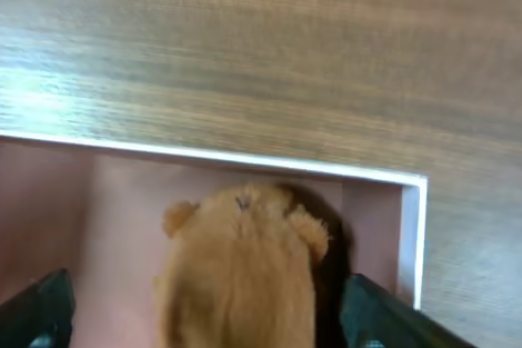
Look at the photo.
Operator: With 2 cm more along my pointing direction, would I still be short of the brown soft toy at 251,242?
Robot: Yes
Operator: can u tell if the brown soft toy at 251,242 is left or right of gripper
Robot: Right
